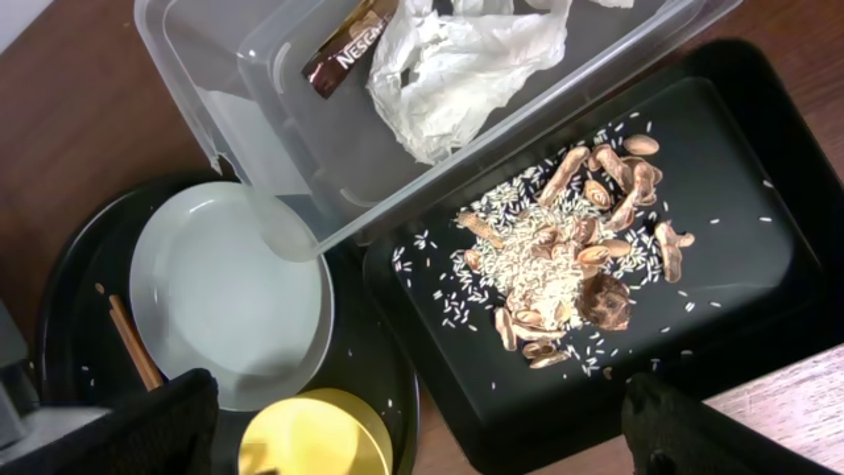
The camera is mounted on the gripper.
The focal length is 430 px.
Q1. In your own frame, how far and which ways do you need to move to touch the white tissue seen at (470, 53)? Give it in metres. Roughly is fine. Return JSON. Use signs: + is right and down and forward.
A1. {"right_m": 0.03, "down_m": -0.06, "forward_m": 0.22}

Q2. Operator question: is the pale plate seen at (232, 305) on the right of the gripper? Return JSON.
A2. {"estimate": false}

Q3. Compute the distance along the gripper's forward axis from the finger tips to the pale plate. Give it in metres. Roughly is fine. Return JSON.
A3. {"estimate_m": 0.23}

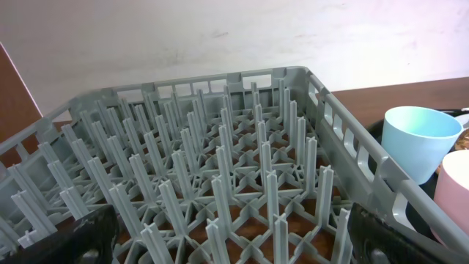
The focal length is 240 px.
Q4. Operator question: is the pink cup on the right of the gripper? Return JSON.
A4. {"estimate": true}

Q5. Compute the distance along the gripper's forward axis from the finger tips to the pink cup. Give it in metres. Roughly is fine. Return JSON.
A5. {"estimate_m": 0.09}

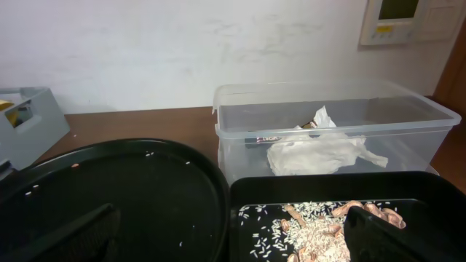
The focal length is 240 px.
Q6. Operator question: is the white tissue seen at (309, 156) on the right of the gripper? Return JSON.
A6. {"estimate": true}

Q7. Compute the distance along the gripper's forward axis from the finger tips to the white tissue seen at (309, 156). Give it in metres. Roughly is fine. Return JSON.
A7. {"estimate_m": 0.24}

